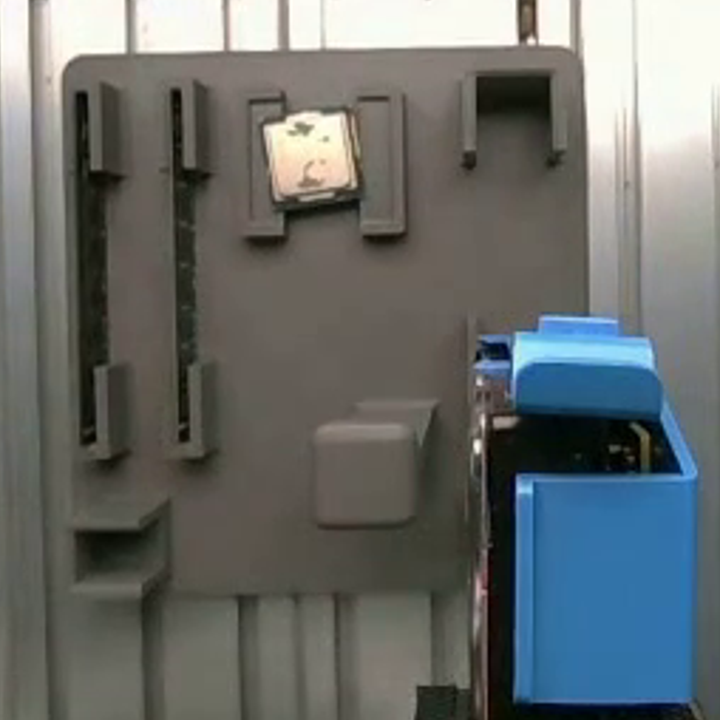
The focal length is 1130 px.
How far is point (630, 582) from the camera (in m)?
0.117
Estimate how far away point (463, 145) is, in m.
0.428
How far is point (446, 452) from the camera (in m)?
0.451
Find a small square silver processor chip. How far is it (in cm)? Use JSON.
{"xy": [313, 148], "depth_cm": 43.4}
